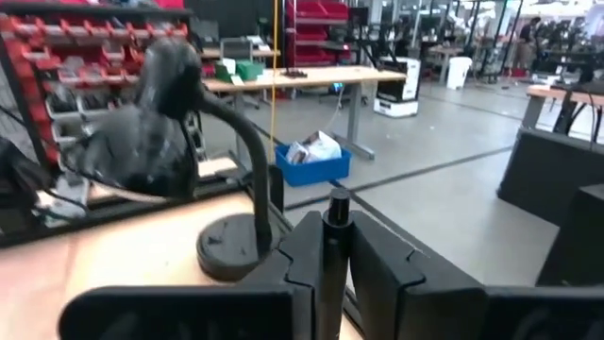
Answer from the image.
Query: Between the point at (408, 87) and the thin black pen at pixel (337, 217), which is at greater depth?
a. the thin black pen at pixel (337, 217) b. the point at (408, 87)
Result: b
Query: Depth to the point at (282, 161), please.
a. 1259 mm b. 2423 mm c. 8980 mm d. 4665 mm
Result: b
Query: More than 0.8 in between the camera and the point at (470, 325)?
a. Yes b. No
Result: a
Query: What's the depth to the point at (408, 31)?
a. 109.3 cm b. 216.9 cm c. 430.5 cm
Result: c
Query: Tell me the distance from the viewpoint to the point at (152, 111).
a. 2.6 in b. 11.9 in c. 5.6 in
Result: b
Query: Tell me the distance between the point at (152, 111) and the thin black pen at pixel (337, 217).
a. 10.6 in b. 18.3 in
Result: a
